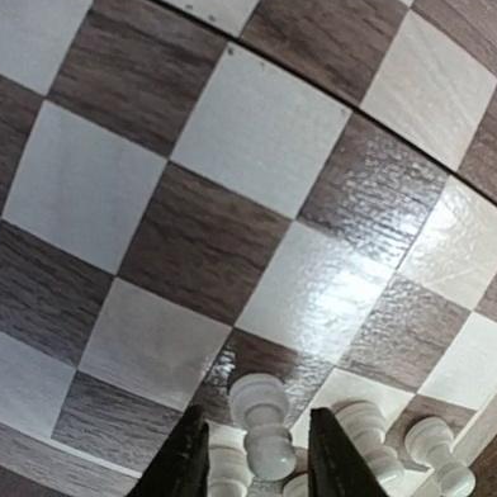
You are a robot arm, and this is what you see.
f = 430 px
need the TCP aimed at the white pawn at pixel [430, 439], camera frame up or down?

Down.

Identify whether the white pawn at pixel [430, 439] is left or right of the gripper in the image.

Right.

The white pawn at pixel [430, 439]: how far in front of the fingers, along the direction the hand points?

0.9 centimeters.

